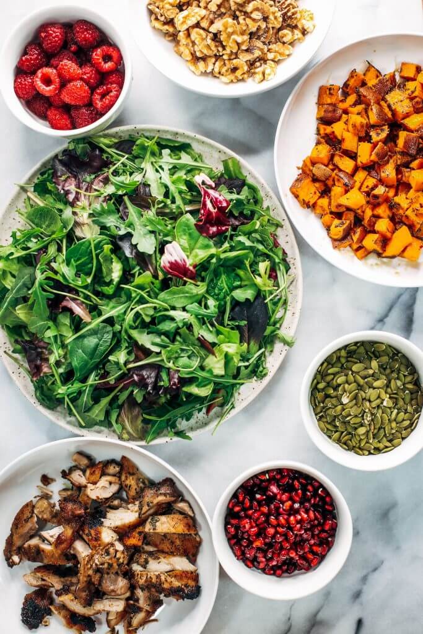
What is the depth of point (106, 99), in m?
0.798
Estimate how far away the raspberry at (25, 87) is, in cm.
80.0
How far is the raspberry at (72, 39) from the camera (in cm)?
80.2
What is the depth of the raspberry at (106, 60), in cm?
79.9
